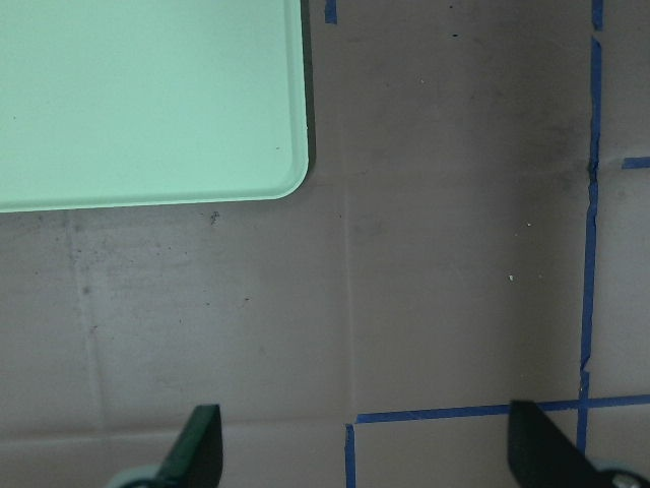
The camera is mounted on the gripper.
<question>Say the depth of the spot at pixel (x=203, y=304). Round it.</question>
<answer>44 cm</answer>
<question>What's the depth of the spot at pixel (x=92, y=80) in this frame? Round it.</question>
<answer>41 cm</answer>
<question>How far away does the spot at pixel (x=266, y=372) sit from the point where this was shot? Round it.</question>
<answer>46 cm</answer>
